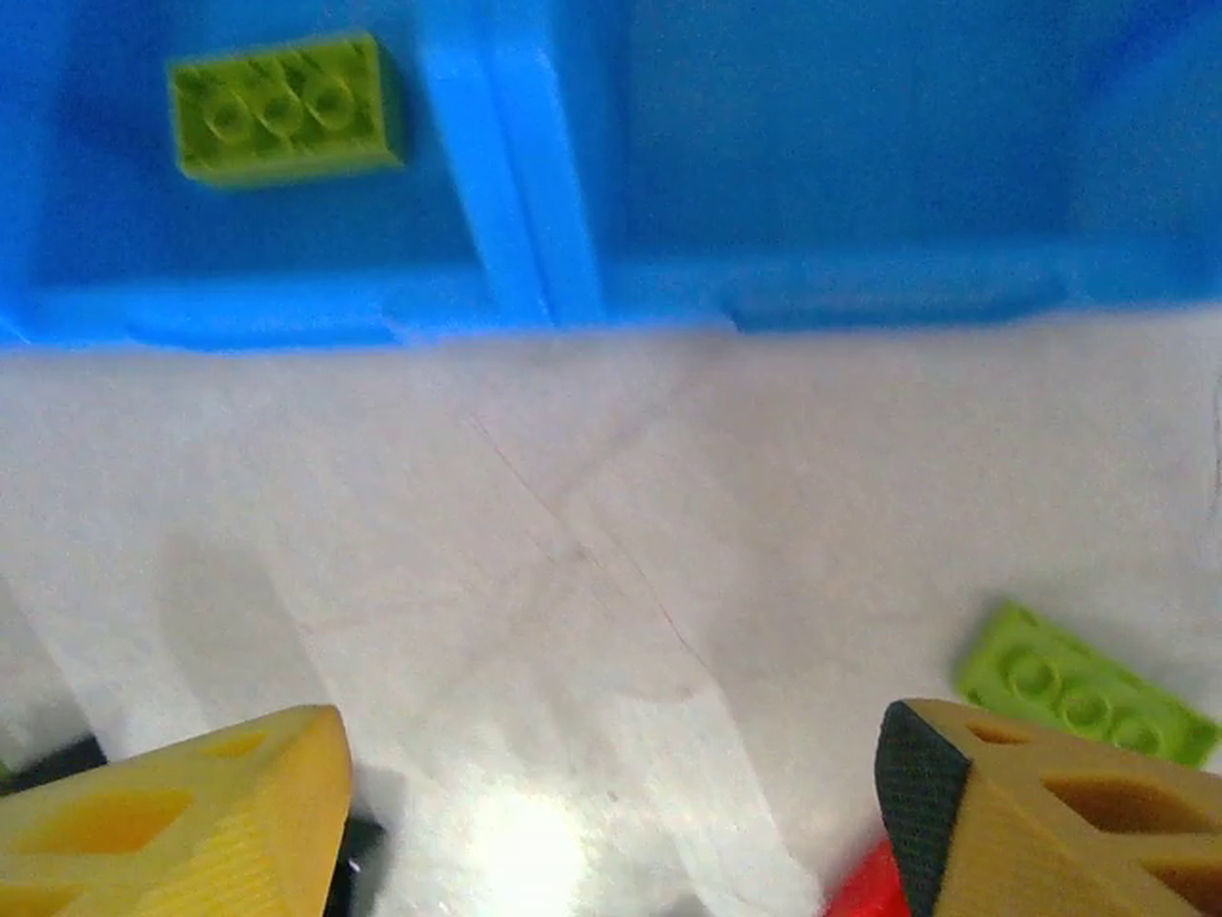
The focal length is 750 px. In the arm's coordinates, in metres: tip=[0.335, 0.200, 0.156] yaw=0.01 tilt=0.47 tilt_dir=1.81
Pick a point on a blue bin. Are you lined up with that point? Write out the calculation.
Blue bin: pixel (802, 287)
Going straight down, the gripper lands at: (664, 573)
Error right in the image ≈ 0.035 m
Error up in the image ≈ 0.074 m
Image right, in the arm's axes = (cos(yaw), sin(yaw)) = (cos(0.01), sin(0.01)) = (1.000, 0.010)
Image up, in the arm's axes = (-sin(yaw), cos(yaw)) = (-0.010, 1.000)
Move = error right × image right + error up × image up = 0.035 × (1.000, 0.010) + 0.074 × (-0.010, 1.000) = (0.034, 0.074) m
Goal = tip + move = (0.335, 0.200) + (0.034, 0.074) = (0.369, 0.274) m
Distance to move = √(0.034² + 0.074²) = 0.081 m
Lined up (within 0.02 m)? 0.081 ≥ 0.02, so no
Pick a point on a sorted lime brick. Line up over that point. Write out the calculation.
Sorted lime brick: pixel (289, 107)
Going straight down, the gripper lands at: (664, 573)
Error right in the image ≈ -0.107 m
Error up in the image ≈ 0.140 m
Image right, in the arm's axes = (cos(yaw), sin(yaw)) = (cos(0.01), sin(0.01)) = (1.000, 0.010)
Image up, in the arm's axes = (-sin(yaw), cos(yaw)) = (-0.010, 1.000)
Move = error right × image right + error up × image up = -0.107 × (1.000, 0.010) + 0.140 × (-0.010, 1.000) = (-0.108, 0.139) m
Goal = tip + move = (0.335, 0.200) + (-0.108, 0.139) = (0.227, 0.339) m
Distance to move = √((-0.108)² + 0.139²) = 0.176 m
Lined up to begin with (within 0.02 m)? 0.176 ≥ 0.02, so no
